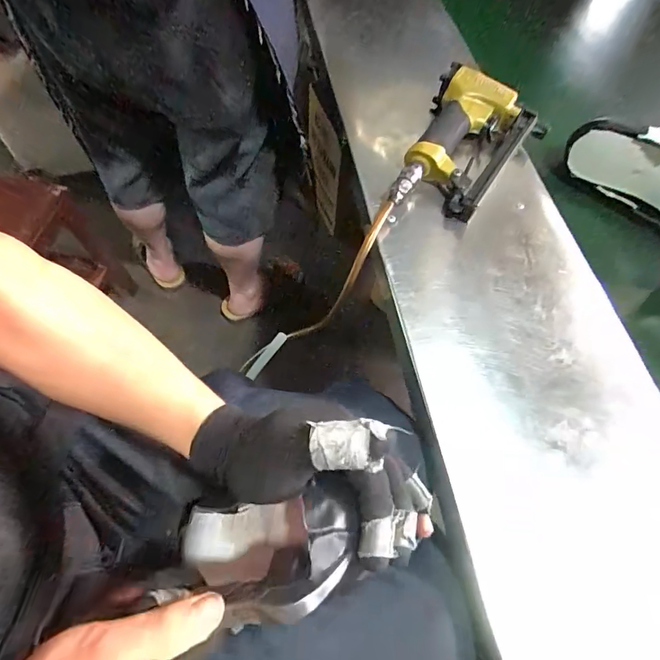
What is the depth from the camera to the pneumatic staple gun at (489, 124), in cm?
50.4
